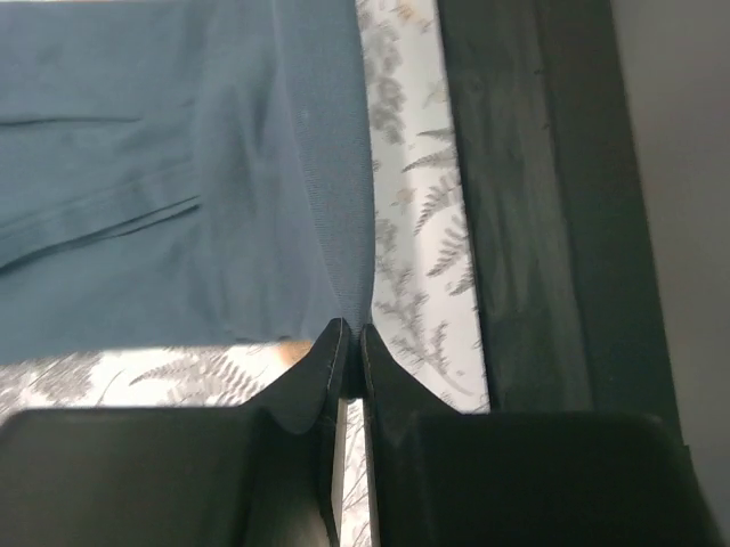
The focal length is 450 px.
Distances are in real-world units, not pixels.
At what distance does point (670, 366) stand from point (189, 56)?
38.0cm

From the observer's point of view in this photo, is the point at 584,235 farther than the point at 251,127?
Yes

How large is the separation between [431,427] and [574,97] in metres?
0.335

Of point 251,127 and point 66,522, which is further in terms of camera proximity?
point 251,127

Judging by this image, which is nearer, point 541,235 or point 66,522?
point 66,522

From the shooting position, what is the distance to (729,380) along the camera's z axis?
11.72 inches

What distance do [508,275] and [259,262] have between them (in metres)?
0.163

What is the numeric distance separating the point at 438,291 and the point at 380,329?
0.152ft

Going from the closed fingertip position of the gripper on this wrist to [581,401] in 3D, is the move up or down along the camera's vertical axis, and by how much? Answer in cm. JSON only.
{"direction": "down", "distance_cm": 6.5}

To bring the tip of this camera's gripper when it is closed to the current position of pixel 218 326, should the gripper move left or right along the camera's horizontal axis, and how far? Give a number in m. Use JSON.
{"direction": "left", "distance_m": 0.086}

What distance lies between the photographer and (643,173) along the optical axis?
0.991 ft

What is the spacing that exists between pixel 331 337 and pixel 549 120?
258mm

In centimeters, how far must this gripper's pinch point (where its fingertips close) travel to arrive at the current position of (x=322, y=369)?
5.1

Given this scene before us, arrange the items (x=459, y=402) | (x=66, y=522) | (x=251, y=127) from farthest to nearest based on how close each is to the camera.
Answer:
(x=459, y=402) → (x=251, y=127) → (x=66, y=522)

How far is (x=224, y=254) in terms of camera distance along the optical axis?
280mm

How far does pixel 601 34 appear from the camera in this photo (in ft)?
1.002

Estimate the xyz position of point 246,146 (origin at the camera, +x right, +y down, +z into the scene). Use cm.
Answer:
(-6.7, -8.1, 27.4)

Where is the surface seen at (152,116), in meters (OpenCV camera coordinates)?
(-0.131, -0.103, 0.285)

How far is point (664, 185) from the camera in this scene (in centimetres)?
30.2

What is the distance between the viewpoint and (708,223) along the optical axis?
11.88 inches

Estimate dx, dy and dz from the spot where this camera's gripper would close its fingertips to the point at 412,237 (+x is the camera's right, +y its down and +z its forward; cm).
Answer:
(3.9, -4.5, 14.8)

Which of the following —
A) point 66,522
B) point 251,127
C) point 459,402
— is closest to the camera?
point 66,522

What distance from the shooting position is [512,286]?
0.976ft

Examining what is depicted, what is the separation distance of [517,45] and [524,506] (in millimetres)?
341

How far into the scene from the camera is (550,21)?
1.002ft

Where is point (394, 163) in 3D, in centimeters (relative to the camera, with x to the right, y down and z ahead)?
(2.5, -7.6, 29.9)

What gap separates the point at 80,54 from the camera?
0.291 m
